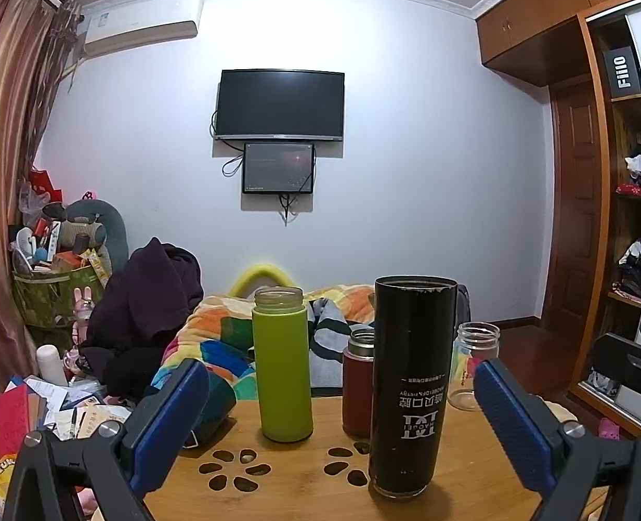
1. Can the camera see the red flask right now? Yes or no?
yes
2. Taking depth into account, what's the distance between pixel x=155, y=253 and pixel x=517, y=187?
2.35 m
3. Which one's nearer, the tall black cup or pixel x=599, y=173?
the tall black cup
4. Tell me the distance from the camera to the green bottle.
0.33 m
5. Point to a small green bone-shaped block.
I can't find the small green bone-shaped block in this picture.
